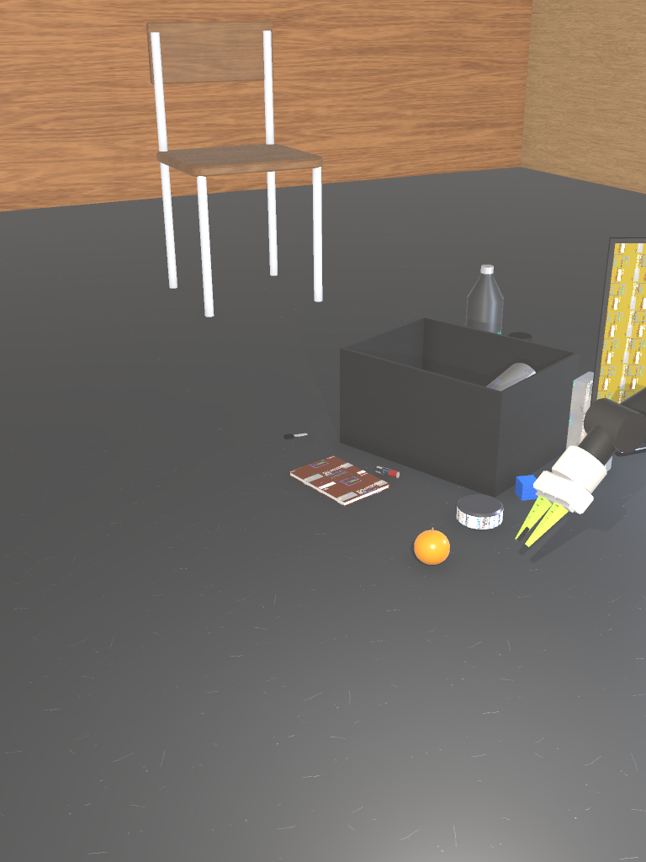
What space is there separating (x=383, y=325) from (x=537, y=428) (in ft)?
3.44

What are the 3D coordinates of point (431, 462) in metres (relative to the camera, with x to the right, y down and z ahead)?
(0.222, 0.064, 1.924)

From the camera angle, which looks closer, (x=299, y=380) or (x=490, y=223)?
(x=299, y=380)

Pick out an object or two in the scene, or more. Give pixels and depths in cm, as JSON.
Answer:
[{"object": "can", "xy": [479, 512], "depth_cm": 171.8}, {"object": "cube", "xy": [526, 487], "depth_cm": 182.2}]

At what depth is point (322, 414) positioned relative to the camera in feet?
7.33

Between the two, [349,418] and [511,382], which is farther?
[349,418]

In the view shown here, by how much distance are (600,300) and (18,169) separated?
9.612 ft

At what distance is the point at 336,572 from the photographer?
1.60 m

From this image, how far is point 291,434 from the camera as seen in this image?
6.954ft

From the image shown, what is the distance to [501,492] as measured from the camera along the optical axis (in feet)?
6.10

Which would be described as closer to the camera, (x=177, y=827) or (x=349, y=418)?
(x=177, y=827)

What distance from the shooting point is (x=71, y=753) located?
121.2cm

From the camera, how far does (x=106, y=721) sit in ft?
4.15

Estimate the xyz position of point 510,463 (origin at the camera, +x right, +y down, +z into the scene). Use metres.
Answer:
(0.370, 0.064, 1.857)

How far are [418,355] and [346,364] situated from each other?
280 millimetres

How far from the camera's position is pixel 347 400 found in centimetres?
203.0

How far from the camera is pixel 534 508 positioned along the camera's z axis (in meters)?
1.51

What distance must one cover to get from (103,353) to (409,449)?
1.09 m
